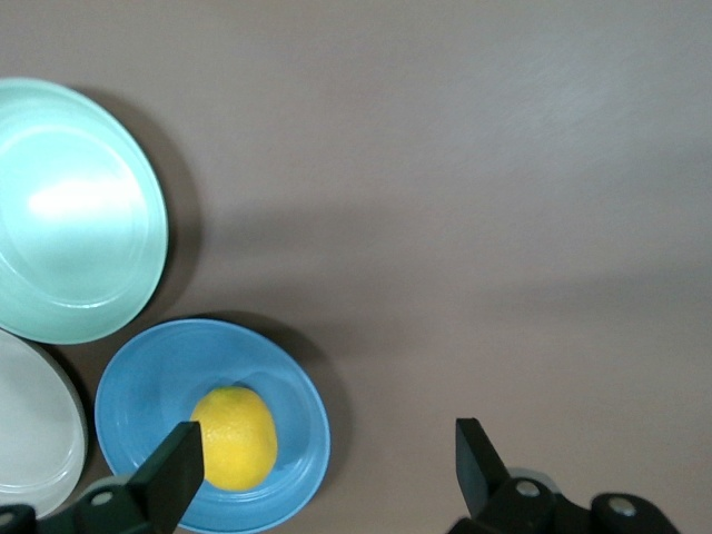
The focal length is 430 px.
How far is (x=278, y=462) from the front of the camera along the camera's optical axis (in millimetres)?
358

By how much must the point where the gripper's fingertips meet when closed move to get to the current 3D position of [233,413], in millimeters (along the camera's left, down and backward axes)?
(80, 45, -146)

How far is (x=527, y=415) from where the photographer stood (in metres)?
0.346

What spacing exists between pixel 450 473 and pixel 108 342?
1.021ft

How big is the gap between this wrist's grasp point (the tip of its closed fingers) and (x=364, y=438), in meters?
0.217

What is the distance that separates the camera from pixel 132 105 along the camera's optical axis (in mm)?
320

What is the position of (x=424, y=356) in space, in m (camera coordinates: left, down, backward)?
(-0.052, 0.070, -0.343)

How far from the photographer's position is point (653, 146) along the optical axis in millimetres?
295

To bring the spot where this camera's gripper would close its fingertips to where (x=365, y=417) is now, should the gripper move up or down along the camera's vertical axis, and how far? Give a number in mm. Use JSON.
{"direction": "down", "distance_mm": 65}

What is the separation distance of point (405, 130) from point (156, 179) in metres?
0.186

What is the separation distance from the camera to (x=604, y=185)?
0.303 meters

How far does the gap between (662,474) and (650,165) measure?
0.248 meters

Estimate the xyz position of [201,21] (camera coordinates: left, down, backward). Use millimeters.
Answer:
(112, -176, -304)

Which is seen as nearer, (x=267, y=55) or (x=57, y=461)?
(x=267, y=55)

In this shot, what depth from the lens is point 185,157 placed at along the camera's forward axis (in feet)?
1.067

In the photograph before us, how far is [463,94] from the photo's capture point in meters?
0.299

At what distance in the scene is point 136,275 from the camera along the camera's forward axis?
33.4 cm

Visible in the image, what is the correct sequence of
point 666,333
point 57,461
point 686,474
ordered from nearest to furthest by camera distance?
point 666,333
point 686,474
point 57,461

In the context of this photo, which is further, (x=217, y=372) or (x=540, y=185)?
(x=217, y=372)

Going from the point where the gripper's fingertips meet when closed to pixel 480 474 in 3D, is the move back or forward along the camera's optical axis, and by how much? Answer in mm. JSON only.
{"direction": "back", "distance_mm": 45}

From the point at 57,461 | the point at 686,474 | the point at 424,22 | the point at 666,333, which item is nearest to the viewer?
the point at 424,22

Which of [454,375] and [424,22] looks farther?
[454,375]

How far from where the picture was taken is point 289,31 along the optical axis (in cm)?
30.1

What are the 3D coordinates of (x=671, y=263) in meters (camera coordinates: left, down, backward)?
(-0.227, -0.004, -0.310)

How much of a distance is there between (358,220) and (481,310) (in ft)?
0.382

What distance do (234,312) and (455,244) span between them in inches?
7.21

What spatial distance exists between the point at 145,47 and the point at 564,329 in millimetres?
376
